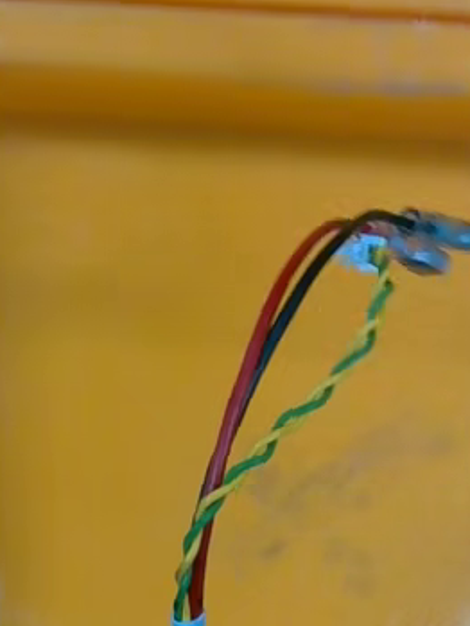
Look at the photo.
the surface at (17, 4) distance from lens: 17.6 cm
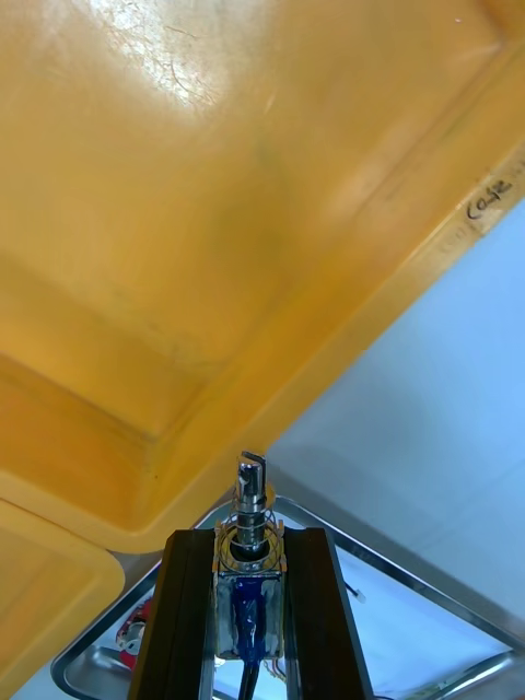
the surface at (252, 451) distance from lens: 19.1 cm
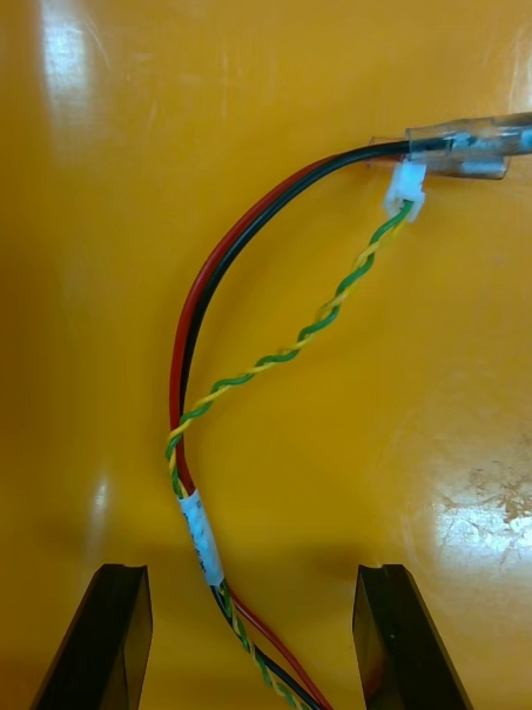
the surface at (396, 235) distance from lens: 8.4 cm
